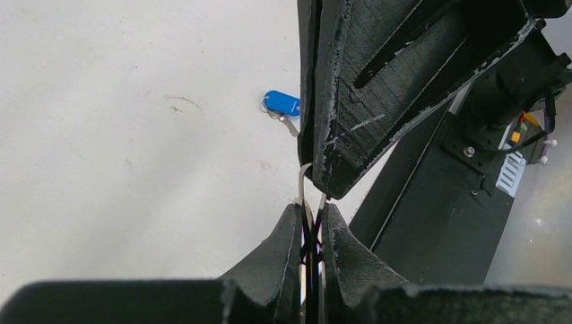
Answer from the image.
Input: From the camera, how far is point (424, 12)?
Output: About 11.0 centimetres.
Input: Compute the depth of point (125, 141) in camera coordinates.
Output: I'd estimate 42.4 centimetres.
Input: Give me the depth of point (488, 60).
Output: Looks like 11.2 centimetres.
